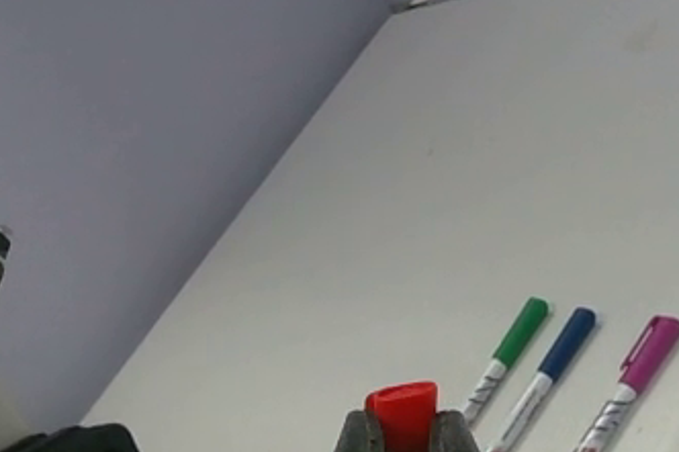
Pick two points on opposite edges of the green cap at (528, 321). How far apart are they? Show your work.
Actual size ≈ 4.1 cm
Edges: (501, 361), (543, 300)
Size in pixels = √((543 − 501)² + (361 − 300)²) = 74 px
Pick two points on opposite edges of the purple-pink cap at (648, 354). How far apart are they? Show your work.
Actual size ≈ 4.0 cm
Edges: (628, 385), (673, 317)
Size in pixels = √((673 − 628)² + (385 − 317)²) = 82 px
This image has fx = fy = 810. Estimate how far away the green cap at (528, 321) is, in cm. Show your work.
Depth = focal length × actual size / size in pixels = 810 × 4.1 / 74 = 44.9 cm
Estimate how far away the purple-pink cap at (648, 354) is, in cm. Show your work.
Depth = focal length × actual size / size in pixels = 810 × 4.0 / 82 = 39.5 cm
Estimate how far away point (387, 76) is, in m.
0.782
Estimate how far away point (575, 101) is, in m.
0.557
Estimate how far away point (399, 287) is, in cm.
54.5
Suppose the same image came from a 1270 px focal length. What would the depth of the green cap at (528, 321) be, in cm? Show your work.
Depth = focal length × actual size / size in pixels = 1270 × 4.1 / 74 = 70.4 cm
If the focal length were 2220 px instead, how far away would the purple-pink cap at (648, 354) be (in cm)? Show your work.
Depth = focal length × actual size / size in pixels = 2220 × 4.0 / 82 = 108.3 cm
